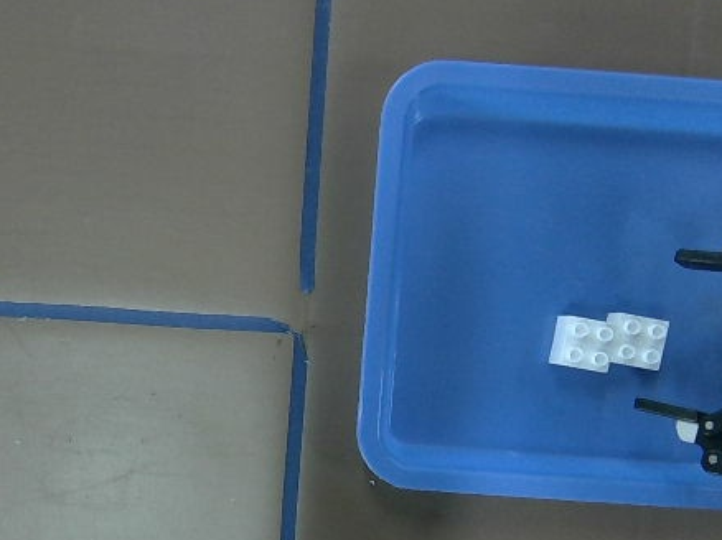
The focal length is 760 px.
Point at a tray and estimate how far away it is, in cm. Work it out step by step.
Pixel: (543, 191)
Opposite edges: (571, 499), (599, 72)
Apparent span = sqrt((599 - 571)**2 + (499 - 72)**2) = 428 px
Real span ~ 26.3 cm
Depth = focal length * real span / apparent span = 760 * 26.3 / 428 = 46.7 cm
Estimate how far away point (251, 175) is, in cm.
50.2
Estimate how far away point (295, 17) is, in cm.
49.5
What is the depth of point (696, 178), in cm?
49.9
